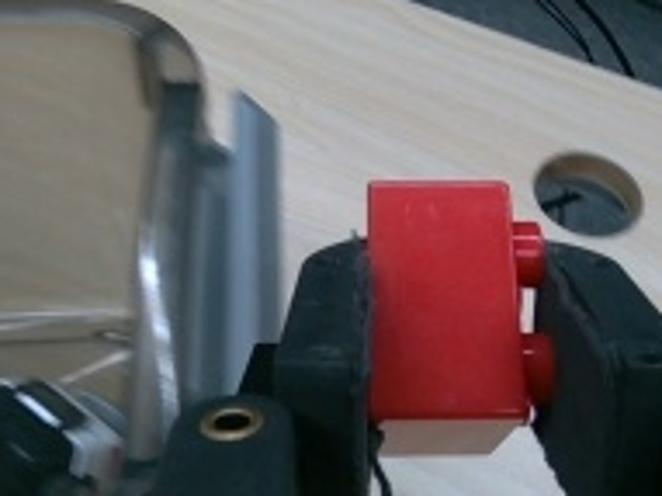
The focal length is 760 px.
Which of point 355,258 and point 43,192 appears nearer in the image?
point 355,258

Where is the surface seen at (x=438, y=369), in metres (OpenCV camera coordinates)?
(0.014, 0.015, 0.094)

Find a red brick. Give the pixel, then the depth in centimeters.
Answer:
(445, 310), 9.7 centimeters

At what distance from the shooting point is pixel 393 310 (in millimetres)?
98

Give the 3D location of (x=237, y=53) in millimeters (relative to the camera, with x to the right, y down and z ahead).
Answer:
(-46, -98, 386)

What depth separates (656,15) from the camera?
56.22 inches

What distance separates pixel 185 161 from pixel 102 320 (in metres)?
0.142

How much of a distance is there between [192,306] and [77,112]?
0.100m

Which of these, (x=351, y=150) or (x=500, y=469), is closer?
(x=500, y=469)

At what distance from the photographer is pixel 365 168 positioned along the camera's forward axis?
341mm

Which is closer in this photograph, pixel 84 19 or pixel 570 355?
pixel 570 355

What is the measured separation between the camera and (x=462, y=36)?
15.57 inches

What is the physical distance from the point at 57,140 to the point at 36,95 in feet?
0.058

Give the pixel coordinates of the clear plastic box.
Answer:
(181,168)

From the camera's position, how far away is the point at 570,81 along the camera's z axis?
37.6 centimetres

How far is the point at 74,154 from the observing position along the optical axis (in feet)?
0.784

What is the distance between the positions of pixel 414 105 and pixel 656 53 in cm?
118.4

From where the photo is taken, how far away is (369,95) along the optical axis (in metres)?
0.369

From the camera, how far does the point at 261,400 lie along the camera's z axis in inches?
2.94
